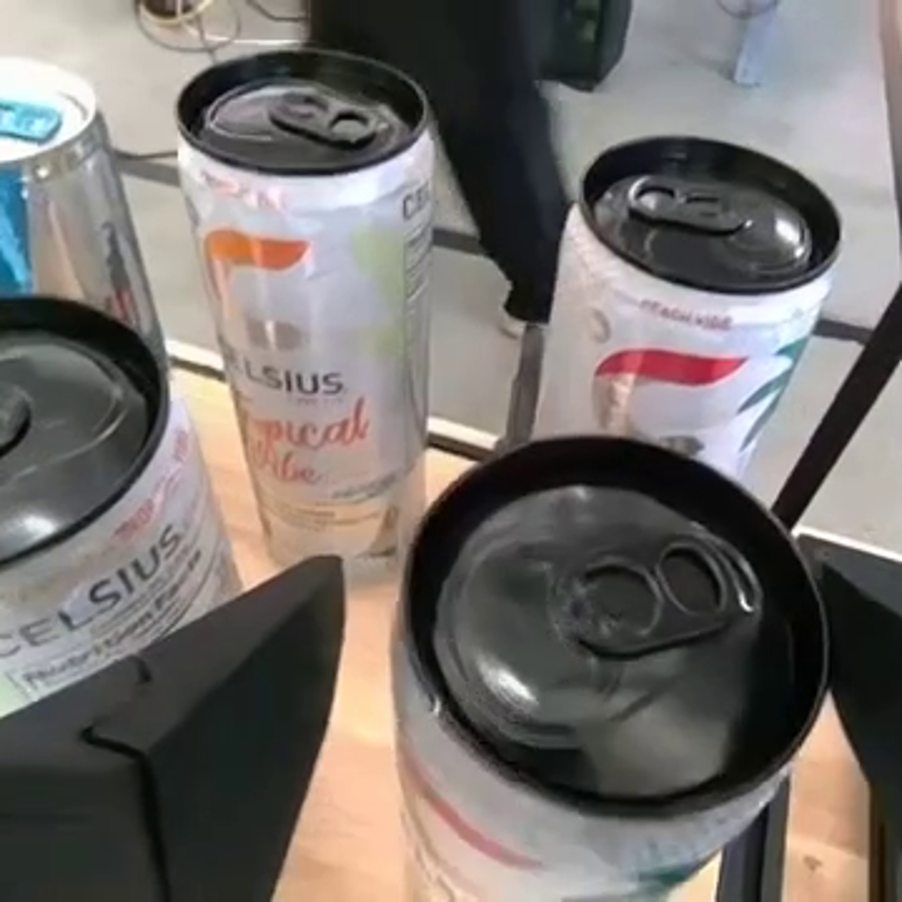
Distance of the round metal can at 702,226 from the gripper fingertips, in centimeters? Approximately 9.0 centimeters
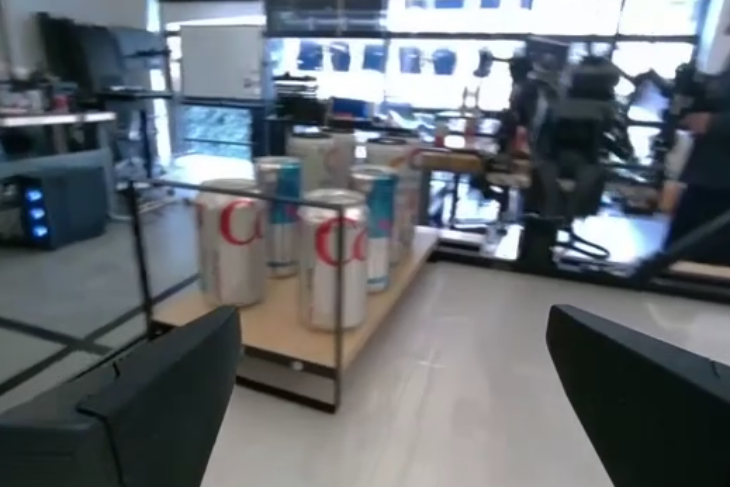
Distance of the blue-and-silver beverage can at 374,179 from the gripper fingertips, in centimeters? Approximately 37.1 centimeters
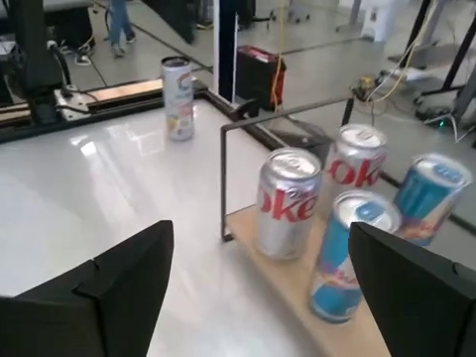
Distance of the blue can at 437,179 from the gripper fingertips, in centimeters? Approximately 26.8 centimeters
